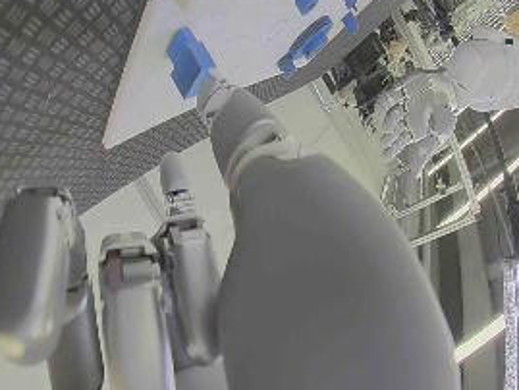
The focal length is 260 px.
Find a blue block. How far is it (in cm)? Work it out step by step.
Pixel: (190, 60)
Endpoints: (172, 75), (203, 49)
Apparent span = √((203 − 172)² + (75 − 49)²) = 40 px
True span ≈ 2.0 cm
Depth = focal length × true span / apparent span = 260 × 2.0 / 40 = 13.0 cm
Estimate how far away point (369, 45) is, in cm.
167.3
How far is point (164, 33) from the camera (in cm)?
11.4
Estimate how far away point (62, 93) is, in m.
0.101
